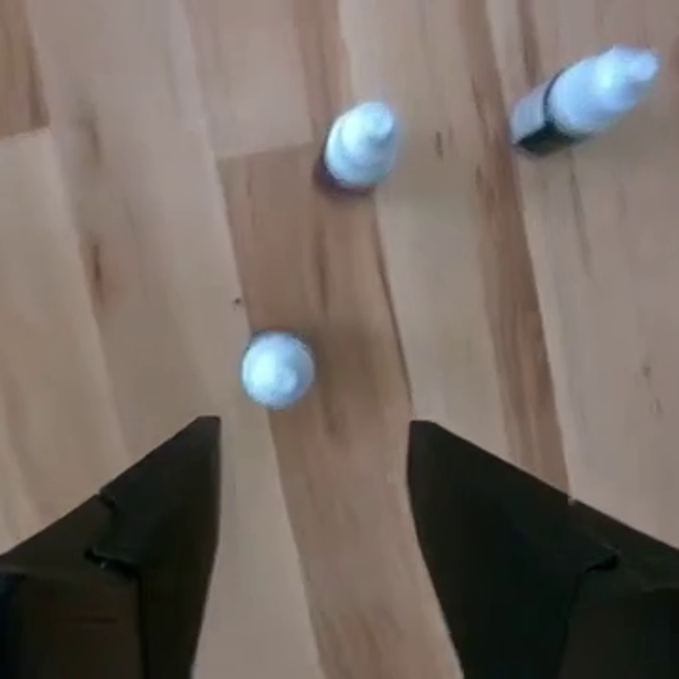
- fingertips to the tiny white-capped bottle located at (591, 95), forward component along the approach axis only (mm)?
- 61mm from the fingertips.
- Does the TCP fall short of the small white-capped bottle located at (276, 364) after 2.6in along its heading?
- no
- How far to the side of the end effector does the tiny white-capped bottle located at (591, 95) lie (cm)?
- 6.7cm to the right, more or less.
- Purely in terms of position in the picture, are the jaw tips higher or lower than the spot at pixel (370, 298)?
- The jaw tips are lower in the picture.
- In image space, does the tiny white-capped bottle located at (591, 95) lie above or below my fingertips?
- The tiny white-capped bottle located at (591, 95) appears above the fingertips in the image.
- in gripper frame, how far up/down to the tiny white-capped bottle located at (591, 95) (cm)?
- It's 6.2cm up in the gripper's frame.
